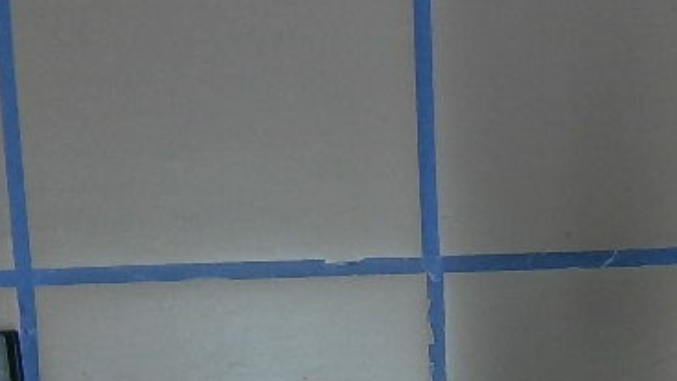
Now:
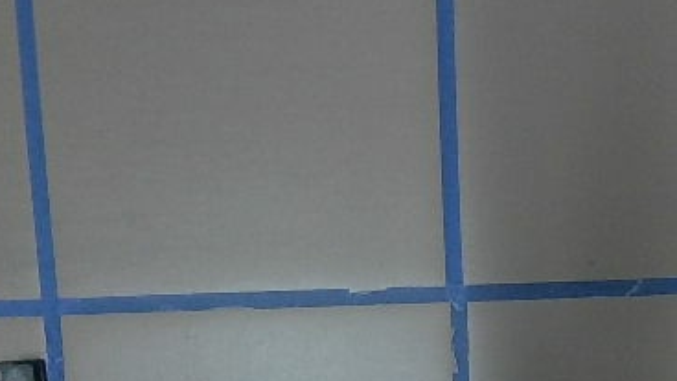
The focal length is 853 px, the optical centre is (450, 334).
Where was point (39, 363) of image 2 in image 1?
[12, 334]
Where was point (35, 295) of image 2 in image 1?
[9, 265]
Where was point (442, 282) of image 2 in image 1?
[418, 253]
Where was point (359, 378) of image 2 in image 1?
[335, 349]
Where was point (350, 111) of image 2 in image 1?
[326, 81]
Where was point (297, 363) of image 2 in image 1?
[272, 334]
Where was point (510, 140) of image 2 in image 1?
[486, 111]
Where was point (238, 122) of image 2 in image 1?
[213, 91]
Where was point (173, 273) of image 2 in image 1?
[148, 243]
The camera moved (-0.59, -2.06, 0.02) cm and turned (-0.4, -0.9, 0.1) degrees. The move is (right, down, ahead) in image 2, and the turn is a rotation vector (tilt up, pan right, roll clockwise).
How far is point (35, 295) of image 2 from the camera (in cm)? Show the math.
Match in image 1: (9, 265)
Lens distortion: small
With the camera's turn undone = (9, 265) rotated by (0.4, 0.9, -0.1) degrees = (25, 260)
Disparity in y = 260 - 295 = -35 px
Pixels from centre = 260 - 334 = -74 px
Depth = (focal length * move down - pixels from centre * move ahead) / disparity = (853 * (-2.06) - (-74) * 0.02) / (-35) = (-1757.18 - (-1.48)) / (-35) = -1755.7 / (-35) = 50.2 cm
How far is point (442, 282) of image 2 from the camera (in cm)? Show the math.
Match in image 1: (418, 253)
Lens distortion: small
With the camera's turn undone = (418, 253) rotated by (0.4, 0.9, -0.1) degrees = (431, 247)
Disparity in y = 247 - 282 = -35 px
Pixels from centre = 247 - 334 = -87 px
Depth = (focal length * move down - pixels from centre * move ahead) / disparity = (853 * (-2.06) - (-87) * 0.02) / (-35) = (-1757.18 - (-1.74)) / (-35) = -1755.44 / (-35) = 50.2 cm
